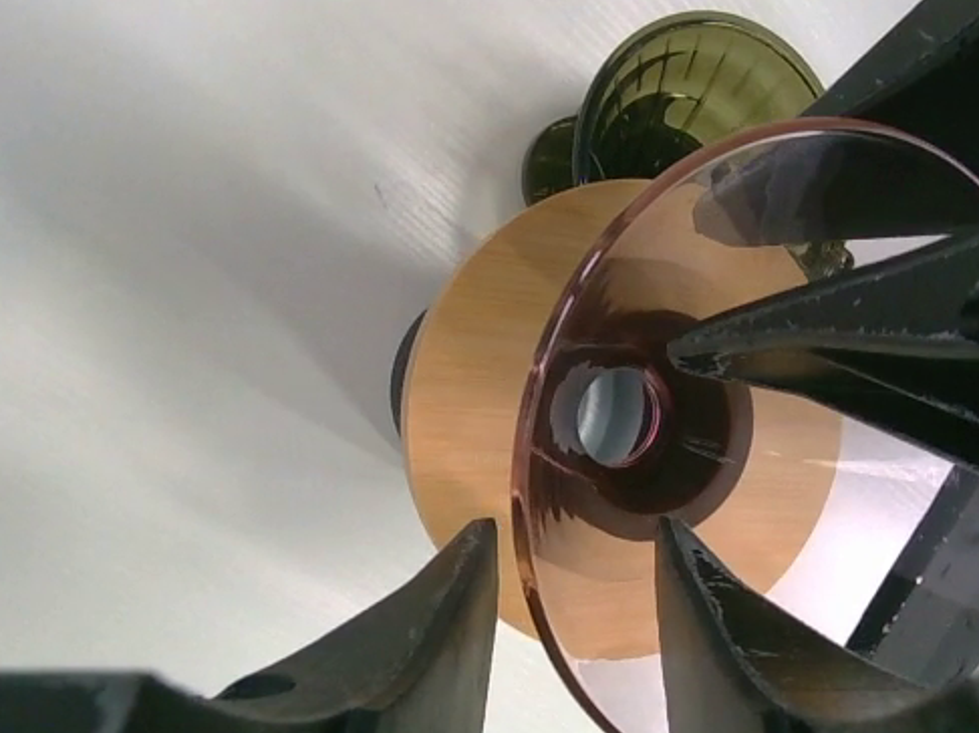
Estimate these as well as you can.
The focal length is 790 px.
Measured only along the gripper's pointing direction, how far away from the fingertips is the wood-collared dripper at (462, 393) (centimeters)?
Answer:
about 3.9 cm
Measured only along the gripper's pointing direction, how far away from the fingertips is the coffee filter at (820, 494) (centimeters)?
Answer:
about 4.1 cm
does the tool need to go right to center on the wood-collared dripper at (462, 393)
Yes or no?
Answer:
no
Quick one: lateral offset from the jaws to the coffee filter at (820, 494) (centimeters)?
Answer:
right by 6.5 cm
